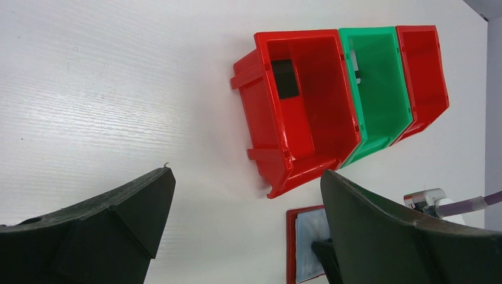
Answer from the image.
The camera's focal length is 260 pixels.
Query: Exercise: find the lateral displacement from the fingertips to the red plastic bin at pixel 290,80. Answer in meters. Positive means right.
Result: +0.052
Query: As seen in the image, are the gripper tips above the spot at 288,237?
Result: yes
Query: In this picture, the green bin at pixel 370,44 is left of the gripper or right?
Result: right
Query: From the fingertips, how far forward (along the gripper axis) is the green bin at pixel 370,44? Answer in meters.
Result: 0.278
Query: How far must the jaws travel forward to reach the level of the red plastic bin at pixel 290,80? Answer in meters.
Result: 0.214
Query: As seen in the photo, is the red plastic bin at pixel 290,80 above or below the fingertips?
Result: above
